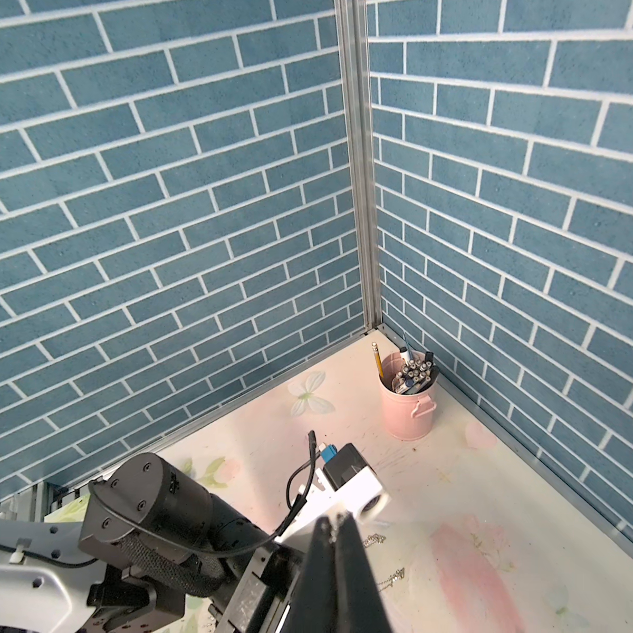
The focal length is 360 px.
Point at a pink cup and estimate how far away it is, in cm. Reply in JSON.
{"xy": [408, 412], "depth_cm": 56.3}
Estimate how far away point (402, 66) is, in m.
0.498
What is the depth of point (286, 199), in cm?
62.3
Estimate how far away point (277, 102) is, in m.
0.539
